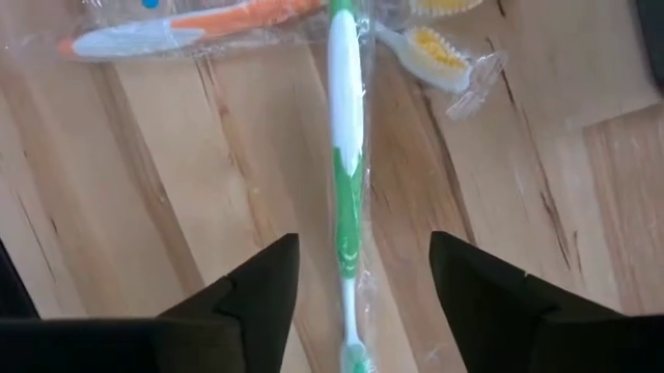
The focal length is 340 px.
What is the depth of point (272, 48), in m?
0.14
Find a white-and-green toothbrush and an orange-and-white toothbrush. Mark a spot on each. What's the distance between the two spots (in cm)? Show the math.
White-and-green toothbrush: at (344, 66), depth ≈ 12.5 cm
Orange-and-white toothbrush: at (141, 37), depth ≈ 14.1 cm
Offset across the image ≈ 8.8 cm
Depth offset = 14.1 − 12.5 = 1.6 cm
Distance = √(offset across the image² + depth offset²) = √(8.8² + 1.6²) = 8.9 cm
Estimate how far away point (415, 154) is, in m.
0.15
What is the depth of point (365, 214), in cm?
15.2
